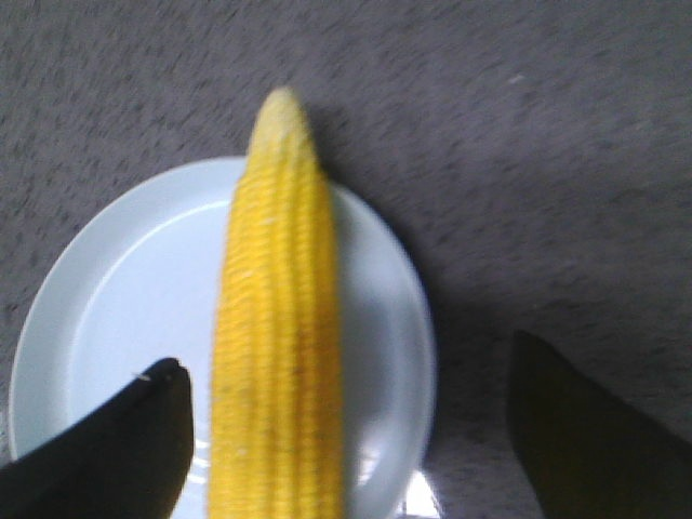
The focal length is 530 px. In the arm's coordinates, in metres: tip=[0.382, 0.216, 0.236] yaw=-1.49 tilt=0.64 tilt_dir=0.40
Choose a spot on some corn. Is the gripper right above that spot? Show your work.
Corn: at (277, 449)
Spot straight below the gripper: (412, 386)
Error right in the picture ~ -0.041 m
Error up in the picture ~ -0.018 m
Picture right, in the arm's axes = (cos(yaw), sin(yaw)) = (cos(-1.49), sin(-1.49)) = (0.081, -0.997)
Picture up, in the arm's axes = (-sin(yaw), cos(yaw)) = (0.997, 0.081)
Move = error right * picture right + error up * picture up = -0.041 * (0.081, -0.997) + (-0.018) * (0.997, 0.081) = (-0.021, 0.039) m
Goal = tip + move = (0.382, 0.216) + (-0.021, 0.039) = (0.361, 0.255) m
Length of the move = sqrt((-0.021)**2 + 0.039**2) = 0.044 m
Lined up (within 0.02 m)? 0.044 >= 0.02, so no
